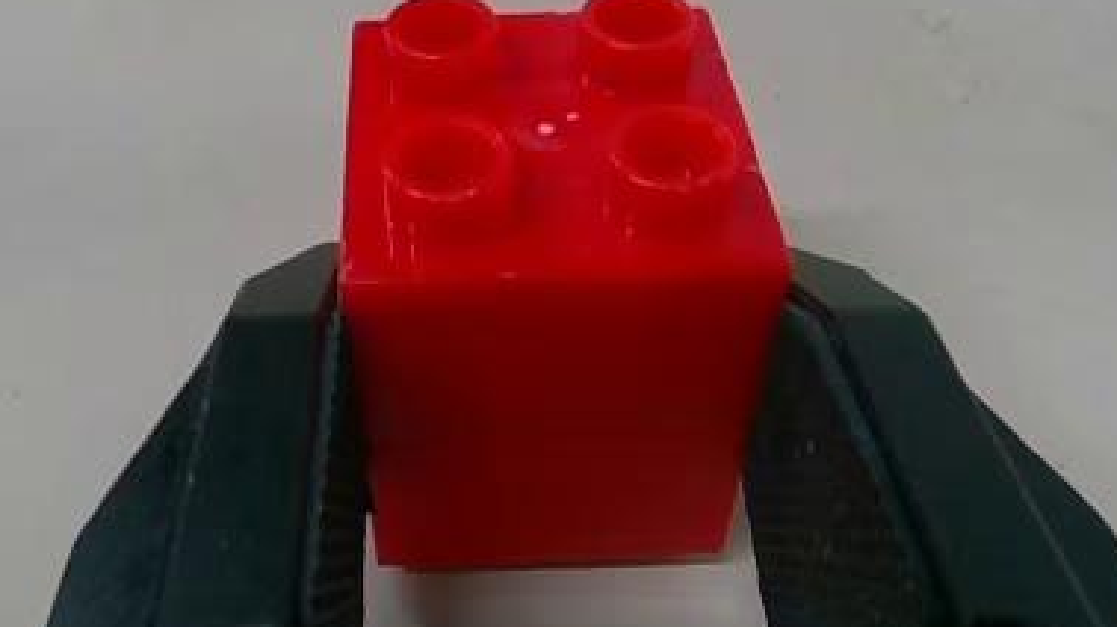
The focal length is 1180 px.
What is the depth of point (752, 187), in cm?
8.2
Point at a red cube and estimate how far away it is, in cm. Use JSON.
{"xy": [562, 270], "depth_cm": 7.6}
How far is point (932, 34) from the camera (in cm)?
14.5
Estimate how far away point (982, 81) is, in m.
0.14
